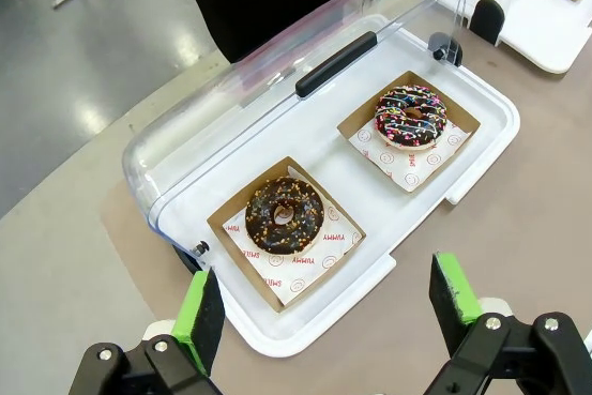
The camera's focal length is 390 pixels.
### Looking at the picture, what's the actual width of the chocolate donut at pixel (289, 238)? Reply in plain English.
The chocolate donut at pixel (289, 238): about 89mm.

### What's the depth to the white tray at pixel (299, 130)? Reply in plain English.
Depth: 528mm.

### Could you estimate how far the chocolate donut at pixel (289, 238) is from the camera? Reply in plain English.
It's 425mm away.

